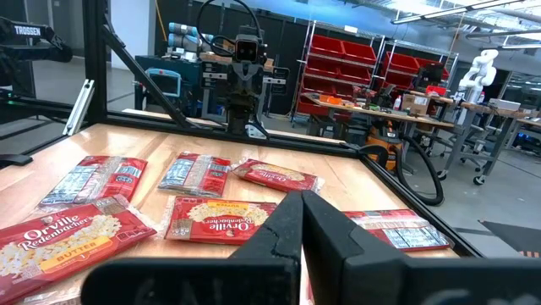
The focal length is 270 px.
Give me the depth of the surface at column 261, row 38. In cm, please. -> 59.1 centimetres
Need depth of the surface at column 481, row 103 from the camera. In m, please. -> 3.108 metres
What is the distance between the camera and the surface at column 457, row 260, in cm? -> 3.5 centimetres
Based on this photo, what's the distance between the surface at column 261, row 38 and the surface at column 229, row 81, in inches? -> 4.9 inches
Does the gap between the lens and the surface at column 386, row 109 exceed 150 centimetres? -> Yes
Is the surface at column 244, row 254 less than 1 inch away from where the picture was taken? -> No
